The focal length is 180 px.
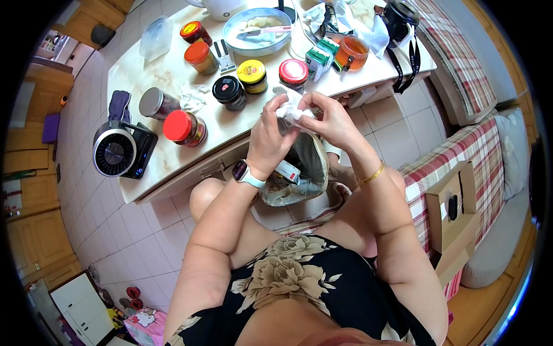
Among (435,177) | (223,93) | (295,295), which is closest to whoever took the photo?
(295,295)

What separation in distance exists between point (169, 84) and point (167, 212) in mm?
756

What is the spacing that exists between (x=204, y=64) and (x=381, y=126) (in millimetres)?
900

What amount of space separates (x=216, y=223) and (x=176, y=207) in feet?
2.46

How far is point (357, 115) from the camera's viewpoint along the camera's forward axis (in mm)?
807

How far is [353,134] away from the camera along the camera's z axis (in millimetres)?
268

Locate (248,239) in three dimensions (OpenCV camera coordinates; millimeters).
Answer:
(-69, 145, 439)

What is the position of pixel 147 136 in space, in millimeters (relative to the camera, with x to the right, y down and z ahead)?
(-384, -142, 416)

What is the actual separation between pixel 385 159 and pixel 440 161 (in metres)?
0.35

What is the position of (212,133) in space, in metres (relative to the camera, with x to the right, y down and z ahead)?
(-0.170, -0.137, 0.450)

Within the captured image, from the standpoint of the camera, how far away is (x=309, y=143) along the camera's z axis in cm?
60.8

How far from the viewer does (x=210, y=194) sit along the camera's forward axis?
1.303 feet

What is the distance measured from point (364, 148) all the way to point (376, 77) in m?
0.35

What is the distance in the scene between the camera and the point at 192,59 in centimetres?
32.6

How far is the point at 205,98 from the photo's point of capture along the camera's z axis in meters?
0.44

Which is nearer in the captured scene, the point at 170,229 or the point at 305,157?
the point at 305,157

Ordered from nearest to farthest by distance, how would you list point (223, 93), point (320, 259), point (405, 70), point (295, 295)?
point (295, 295) → point (320, 259) → point (223, 93) → point (405, 70)

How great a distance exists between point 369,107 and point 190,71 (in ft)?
2.85

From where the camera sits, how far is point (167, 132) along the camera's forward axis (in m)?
0.34

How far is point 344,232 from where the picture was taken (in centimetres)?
43.8

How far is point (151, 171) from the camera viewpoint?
1.528ft

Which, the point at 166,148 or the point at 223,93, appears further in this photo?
the point at 166,148
